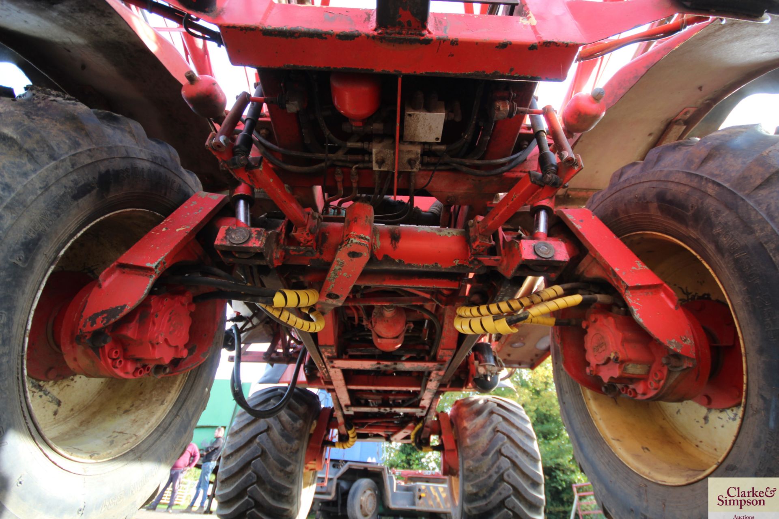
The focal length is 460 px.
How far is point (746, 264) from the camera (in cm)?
102.3
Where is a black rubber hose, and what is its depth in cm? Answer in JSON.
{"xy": [216, 285], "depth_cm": 128.3}
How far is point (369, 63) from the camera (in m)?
0.988
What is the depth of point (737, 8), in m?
1.012
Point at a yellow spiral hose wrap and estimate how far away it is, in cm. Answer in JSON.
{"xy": [527, 314], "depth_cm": 130.8}
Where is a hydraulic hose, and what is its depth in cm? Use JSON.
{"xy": [511, 303], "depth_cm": 134.5}
